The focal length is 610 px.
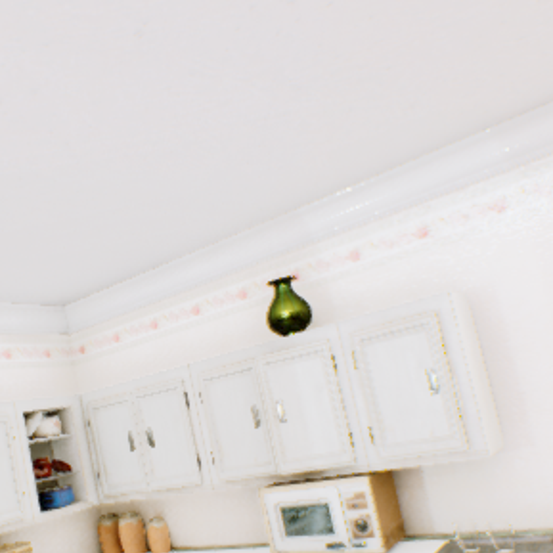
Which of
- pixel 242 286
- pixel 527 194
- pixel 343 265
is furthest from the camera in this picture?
pixel 242 286

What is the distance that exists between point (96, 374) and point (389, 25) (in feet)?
11.5

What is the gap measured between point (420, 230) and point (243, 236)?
109cm

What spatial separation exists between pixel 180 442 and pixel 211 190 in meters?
1.66

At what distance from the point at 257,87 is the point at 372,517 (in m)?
2.20

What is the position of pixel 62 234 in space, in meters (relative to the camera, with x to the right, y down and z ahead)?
(-1.22, -0.23, 3.38)

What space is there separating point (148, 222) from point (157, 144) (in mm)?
934

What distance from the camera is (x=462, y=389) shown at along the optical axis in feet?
10.5

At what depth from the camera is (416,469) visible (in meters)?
3.64

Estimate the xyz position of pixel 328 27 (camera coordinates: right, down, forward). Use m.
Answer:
(0.14, -0.80, 2.27)

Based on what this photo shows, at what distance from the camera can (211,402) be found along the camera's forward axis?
3.83 meters

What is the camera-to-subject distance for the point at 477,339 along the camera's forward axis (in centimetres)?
359

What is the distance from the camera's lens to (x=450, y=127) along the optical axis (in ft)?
11.2

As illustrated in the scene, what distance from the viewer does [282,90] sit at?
8.48ft

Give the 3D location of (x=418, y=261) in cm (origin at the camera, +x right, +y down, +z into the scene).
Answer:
(77, -5, 378)

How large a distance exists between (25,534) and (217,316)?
2.12 meters

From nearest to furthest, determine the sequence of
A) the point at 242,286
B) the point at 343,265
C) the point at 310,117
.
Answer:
the point at 310,117 → the point at 343,265 → the point at 242,286

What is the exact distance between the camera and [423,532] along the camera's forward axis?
141 inches

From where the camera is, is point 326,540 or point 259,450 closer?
point 326,540

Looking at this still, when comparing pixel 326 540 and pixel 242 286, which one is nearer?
pixel 326 540

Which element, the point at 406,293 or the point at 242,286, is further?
the point at 242,286

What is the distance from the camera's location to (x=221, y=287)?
4.37 meters

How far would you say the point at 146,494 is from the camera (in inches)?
158
